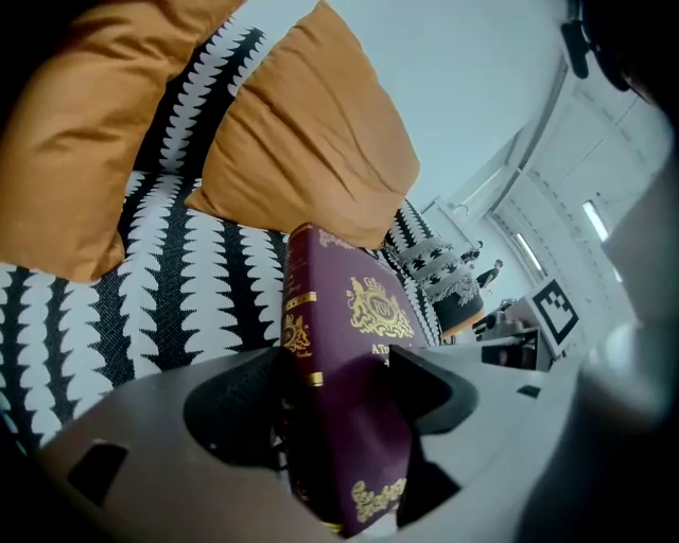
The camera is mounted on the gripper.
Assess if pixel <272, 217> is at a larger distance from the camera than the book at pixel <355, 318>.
Yes.
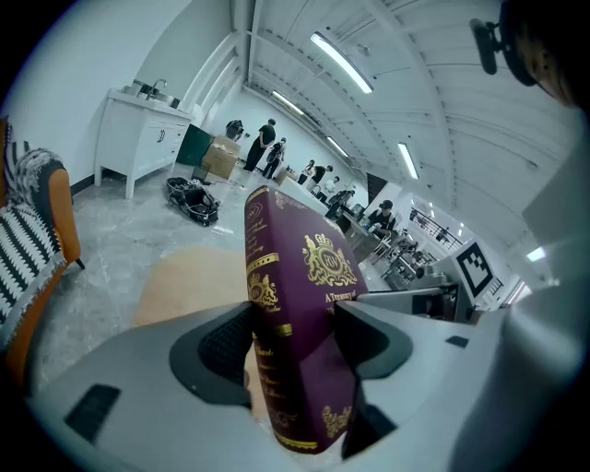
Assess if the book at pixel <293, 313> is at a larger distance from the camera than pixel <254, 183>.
No.
